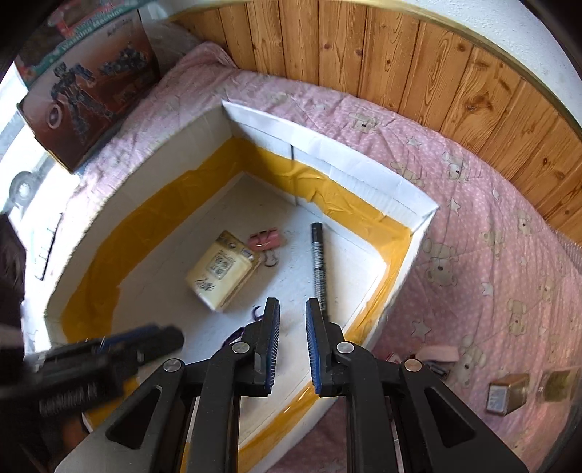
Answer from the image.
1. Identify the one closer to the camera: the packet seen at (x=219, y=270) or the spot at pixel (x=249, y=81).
The packet seen at (x=219, y=270).
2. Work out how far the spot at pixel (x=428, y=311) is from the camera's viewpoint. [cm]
Around 21.1 centimetres.
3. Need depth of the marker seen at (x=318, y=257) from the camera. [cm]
Around 23.2 centimetres.
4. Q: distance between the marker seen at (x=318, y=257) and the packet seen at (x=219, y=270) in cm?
Around 10.2 centimetres.
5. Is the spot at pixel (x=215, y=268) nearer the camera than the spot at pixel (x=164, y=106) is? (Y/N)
Y.
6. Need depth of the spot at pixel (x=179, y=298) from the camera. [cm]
Around 23.5 centimetres.
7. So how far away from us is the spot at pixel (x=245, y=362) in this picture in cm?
Around 7.4 centimetres.
